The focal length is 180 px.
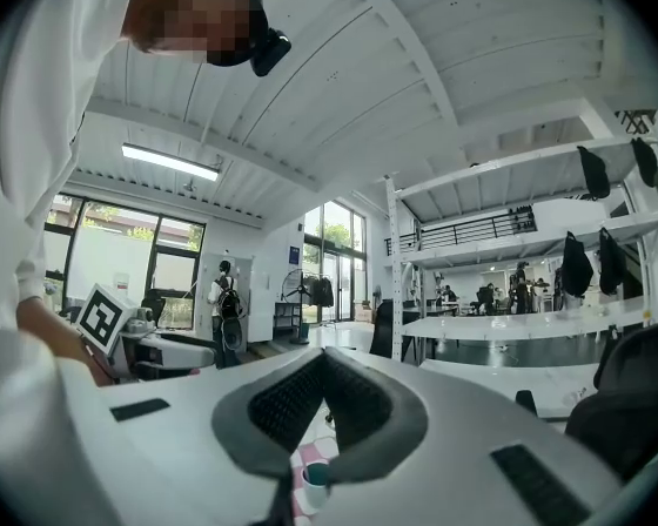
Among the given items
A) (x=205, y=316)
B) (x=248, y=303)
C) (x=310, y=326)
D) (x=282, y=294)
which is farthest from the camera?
(x=310, y=326)

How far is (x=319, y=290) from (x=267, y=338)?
1588 mm

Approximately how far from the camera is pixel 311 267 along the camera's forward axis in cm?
458.5

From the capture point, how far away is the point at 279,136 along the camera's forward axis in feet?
5.326

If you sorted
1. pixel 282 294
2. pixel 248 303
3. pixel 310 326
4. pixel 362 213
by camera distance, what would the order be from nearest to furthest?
pixel 248 303
pixel 282 294
pixel 310 326
pixel 362 213

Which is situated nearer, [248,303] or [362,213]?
[248,303]

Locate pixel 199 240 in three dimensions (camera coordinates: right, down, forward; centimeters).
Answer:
(-254.6, -45.1, 300.7)

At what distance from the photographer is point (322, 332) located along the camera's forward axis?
384.7 cm

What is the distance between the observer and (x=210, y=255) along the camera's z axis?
2548 mm

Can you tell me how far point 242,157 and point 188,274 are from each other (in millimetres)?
2501

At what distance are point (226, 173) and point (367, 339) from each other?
3755 mm

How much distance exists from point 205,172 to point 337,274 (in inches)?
162.66

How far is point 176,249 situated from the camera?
2721mm

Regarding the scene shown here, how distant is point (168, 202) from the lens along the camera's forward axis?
2.378 m

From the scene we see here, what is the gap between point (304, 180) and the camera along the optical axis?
7.407ft

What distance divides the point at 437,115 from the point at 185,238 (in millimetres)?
4230

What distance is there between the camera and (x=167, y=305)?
2532mm

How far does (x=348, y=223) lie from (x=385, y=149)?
396.5cm

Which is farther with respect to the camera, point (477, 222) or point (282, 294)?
point (477, 222)

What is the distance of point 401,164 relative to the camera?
5.382ft

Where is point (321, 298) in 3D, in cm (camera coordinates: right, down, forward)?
(-17.9, 84.2, 410.2)

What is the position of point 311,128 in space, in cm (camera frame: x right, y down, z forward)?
(-17.0, -136.2, 153.8)

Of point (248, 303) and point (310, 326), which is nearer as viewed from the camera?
point (248, 303)
